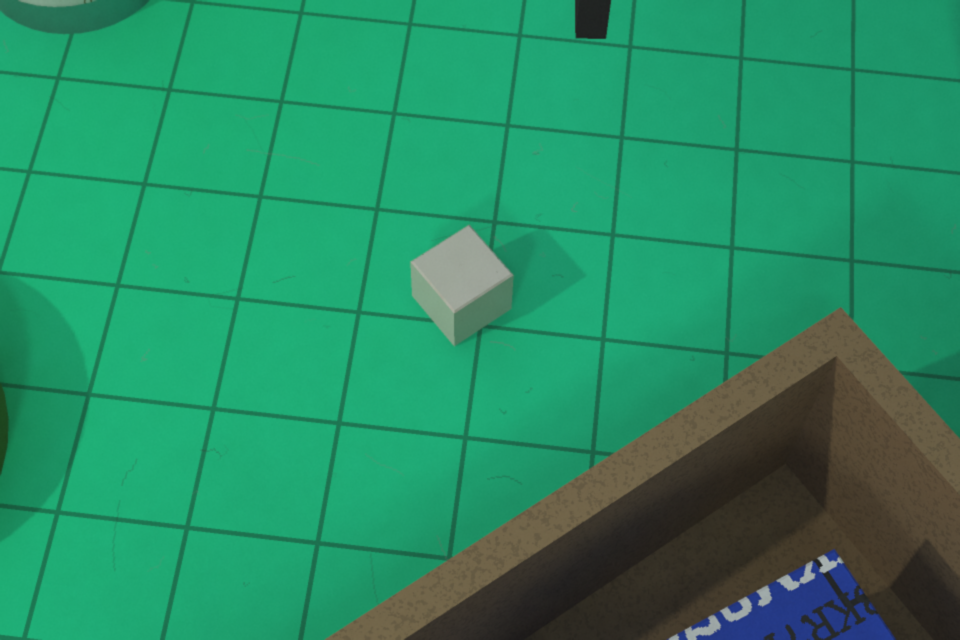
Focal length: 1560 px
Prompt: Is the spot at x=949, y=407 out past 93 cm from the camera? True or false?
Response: False.

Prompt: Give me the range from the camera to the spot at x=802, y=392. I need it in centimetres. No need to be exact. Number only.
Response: 42

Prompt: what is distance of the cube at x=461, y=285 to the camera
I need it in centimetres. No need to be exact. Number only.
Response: 48

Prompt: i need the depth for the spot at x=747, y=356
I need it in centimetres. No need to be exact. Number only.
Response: 49

